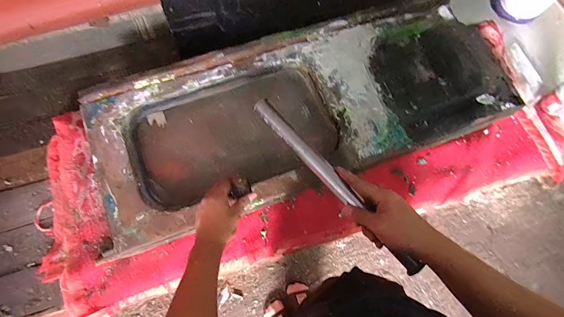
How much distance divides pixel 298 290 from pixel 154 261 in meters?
0.780

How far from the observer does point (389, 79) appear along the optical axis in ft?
2.562

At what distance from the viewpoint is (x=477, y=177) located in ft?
2.486

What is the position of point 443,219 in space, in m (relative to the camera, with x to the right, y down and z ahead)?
(0.734, 0.280, 1.408)

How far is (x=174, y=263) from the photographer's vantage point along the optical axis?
2.116 feet

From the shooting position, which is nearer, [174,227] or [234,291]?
[174,227]

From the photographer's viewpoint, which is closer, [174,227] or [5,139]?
[174,227]

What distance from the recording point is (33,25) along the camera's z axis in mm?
653

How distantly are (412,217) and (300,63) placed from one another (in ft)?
1.615

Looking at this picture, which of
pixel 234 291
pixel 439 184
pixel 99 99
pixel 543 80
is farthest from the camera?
pixel 234 291

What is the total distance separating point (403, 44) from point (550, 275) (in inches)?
52.14

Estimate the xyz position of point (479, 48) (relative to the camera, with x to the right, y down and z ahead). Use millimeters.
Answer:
(508, -282, 826)

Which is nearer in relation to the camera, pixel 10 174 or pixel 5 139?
pixel 10 174

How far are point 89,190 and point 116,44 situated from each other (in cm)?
40.2

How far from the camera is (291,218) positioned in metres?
0.704

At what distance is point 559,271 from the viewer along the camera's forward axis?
1426 millimetres

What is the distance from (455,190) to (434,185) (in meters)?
0.050

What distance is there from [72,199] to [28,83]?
34.5 cm

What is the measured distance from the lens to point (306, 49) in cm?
77.7

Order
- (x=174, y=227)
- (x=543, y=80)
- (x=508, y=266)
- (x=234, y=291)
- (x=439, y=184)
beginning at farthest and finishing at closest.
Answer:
(x=508, y=266) > (x=234, y=291) > (x=543, y=80) > (x=439, y=184) > (x=174, y=227)

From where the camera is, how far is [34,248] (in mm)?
640

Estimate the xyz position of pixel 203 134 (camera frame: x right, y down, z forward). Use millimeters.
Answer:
(-185, -55, 710)

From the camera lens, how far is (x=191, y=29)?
2.372 feet
